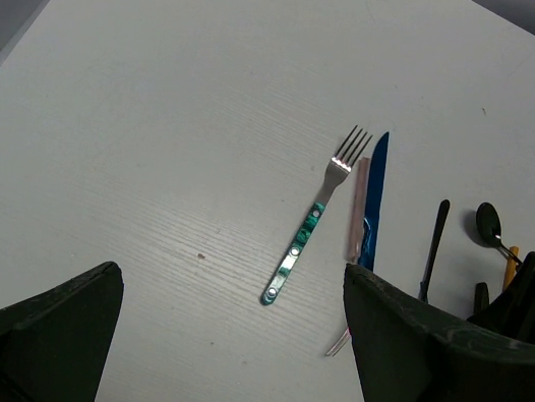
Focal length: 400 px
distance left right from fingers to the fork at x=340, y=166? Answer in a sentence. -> The TCP must translate sideways to align with the fork at x=340, y=166, by 106 mm right.
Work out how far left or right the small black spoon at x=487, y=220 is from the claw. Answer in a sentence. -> The left-right offset of the small black spoon at x=487, y=220 with respect to the end effector is 269 mm right.
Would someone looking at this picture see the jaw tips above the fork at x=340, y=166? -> No.
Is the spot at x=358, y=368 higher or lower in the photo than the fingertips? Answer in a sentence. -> The spot at x=358, y=368 is lower in the photo.
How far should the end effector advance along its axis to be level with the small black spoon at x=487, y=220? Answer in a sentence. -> Ignoring sideways offset, the small black spoon at x=487, y=220 is ahead of the fingertips along the gripper's pointing direction by 200 mm.
